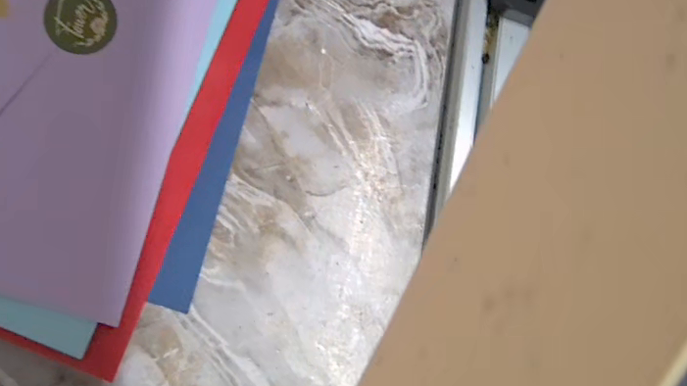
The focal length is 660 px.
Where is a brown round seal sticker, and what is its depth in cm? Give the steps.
Pixel: (81, 18)
Endpoints: (44, 19), (117, 19)
Apparent span = 117 - 44 = 73 px
Real span ≈ 3.0 cm
Depth = focal length · real span / apparent span = 660 · 3.0 / 73 = 27.1 cm
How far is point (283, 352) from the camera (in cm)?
29.2
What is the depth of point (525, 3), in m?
0.351
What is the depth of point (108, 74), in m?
0.287
